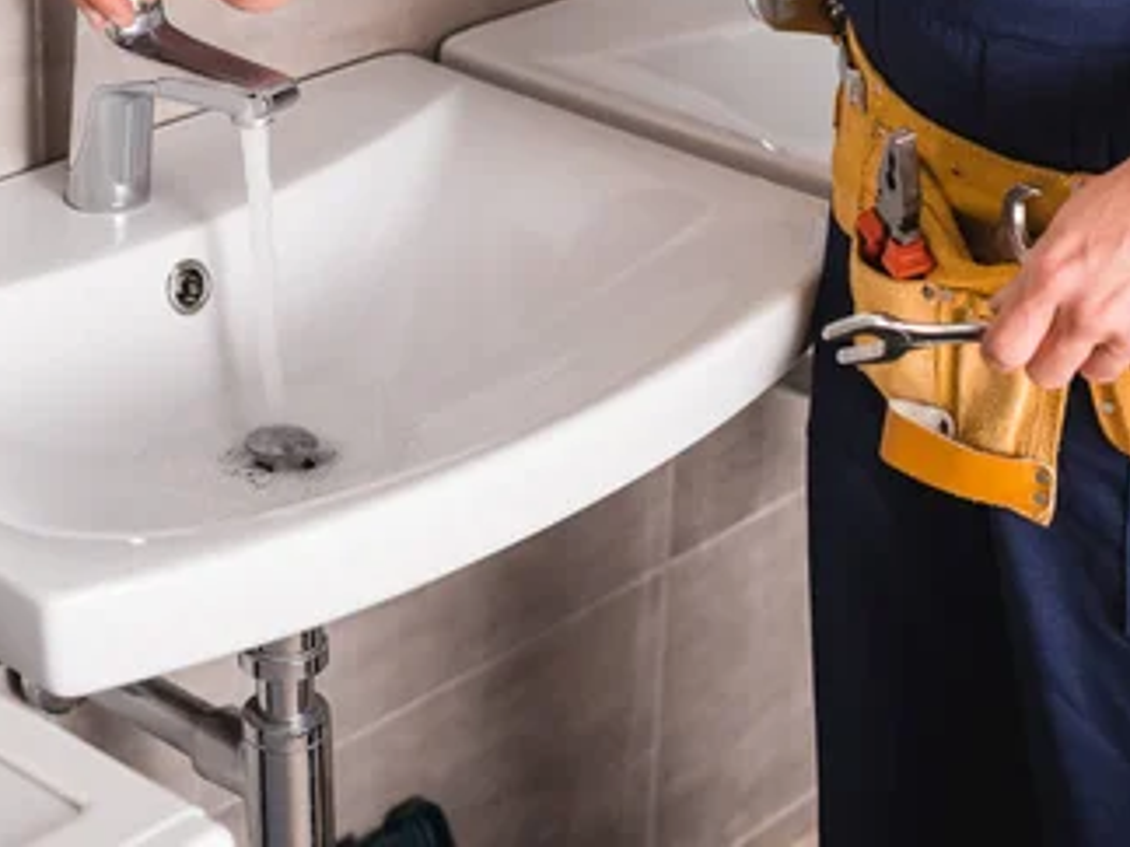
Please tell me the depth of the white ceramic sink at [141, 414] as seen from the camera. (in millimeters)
1936
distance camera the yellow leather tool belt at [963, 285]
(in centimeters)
172.0
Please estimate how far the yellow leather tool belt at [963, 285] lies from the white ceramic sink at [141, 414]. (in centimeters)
45.5
